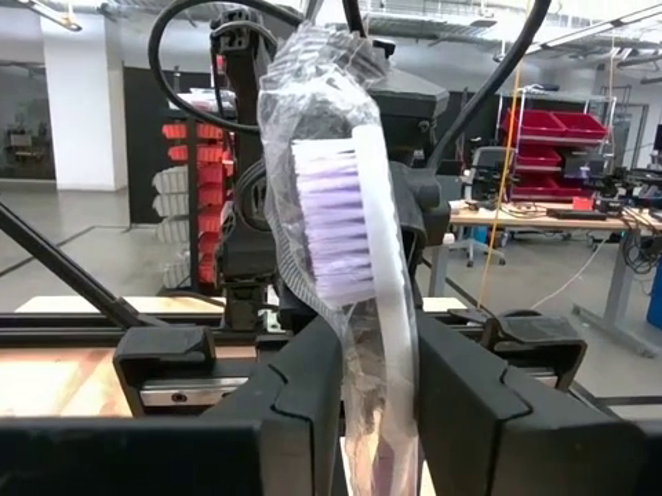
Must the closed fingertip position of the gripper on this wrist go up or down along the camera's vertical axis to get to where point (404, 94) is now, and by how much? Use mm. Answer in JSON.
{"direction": "up", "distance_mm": 90}

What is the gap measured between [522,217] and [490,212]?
6.42 inches

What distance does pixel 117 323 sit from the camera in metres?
0.58

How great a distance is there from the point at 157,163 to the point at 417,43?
3196 millimetres

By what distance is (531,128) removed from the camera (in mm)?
4797

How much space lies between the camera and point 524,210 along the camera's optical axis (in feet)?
8.29

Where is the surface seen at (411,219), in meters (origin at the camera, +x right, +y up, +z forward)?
(0.029, 0.010, 0.160)

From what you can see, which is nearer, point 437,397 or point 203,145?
point 437,397

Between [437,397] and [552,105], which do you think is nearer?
[437,397]

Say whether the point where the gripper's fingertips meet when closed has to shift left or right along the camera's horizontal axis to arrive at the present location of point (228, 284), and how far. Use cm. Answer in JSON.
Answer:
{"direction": "left", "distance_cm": 14.7}

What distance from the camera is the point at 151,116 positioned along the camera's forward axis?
13.012 ft

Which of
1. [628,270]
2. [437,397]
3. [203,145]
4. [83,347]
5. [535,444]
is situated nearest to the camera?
[535,444]

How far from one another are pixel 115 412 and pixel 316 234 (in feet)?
1.52

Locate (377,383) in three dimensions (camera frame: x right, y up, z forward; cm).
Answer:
(0.9, -2.8, 9.1)

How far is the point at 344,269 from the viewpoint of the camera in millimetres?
87

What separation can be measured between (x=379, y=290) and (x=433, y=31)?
5.66m

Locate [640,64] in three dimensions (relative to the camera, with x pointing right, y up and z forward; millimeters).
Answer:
(3558, 2117, 5078)

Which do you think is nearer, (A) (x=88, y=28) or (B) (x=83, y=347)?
(B) (x=83, y=347)

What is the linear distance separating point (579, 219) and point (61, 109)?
17.263ft

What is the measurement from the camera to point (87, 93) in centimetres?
493.9

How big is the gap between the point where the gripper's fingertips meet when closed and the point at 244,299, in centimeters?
51.0

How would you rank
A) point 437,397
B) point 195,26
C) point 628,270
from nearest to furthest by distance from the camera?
point 437,397, point 628,270, point 195,26

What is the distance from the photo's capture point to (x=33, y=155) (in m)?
5.00

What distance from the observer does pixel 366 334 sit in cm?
8.9

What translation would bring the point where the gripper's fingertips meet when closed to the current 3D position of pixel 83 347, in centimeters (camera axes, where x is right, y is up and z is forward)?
(-33.7, -11.3, 46.9)

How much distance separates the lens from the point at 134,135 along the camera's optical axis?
4.02 m

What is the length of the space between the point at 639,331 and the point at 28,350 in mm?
3308
